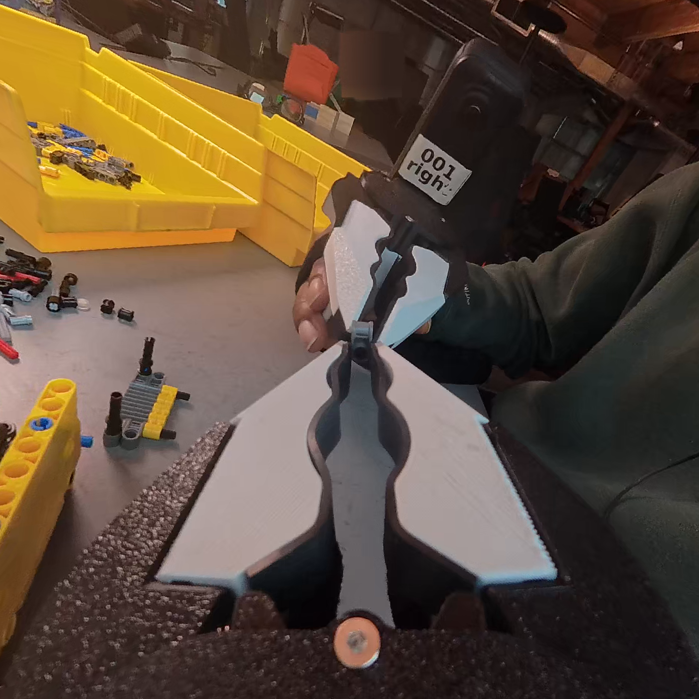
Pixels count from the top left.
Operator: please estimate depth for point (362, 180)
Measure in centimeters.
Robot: 25.0
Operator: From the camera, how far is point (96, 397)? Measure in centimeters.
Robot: 22.3
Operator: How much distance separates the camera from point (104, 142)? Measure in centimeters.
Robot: 52.1
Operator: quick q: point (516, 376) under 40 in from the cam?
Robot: Yes.
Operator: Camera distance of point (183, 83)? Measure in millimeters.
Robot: 551
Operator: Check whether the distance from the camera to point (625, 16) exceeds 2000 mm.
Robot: Yes.
